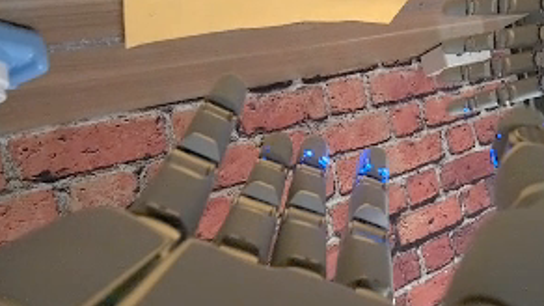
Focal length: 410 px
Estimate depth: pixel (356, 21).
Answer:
52.4 cm
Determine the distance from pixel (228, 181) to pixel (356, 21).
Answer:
31.4 cm
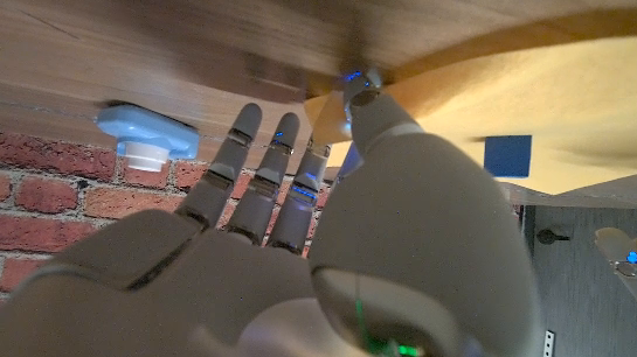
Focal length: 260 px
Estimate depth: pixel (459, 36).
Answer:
7.7 cm
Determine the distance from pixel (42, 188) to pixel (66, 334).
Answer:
60.7 cm
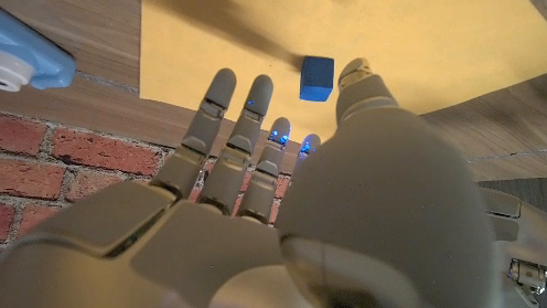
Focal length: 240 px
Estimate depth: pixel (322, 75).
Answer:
21.0 cm
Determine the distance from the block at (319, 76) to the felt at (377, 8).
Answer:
6.2 cm
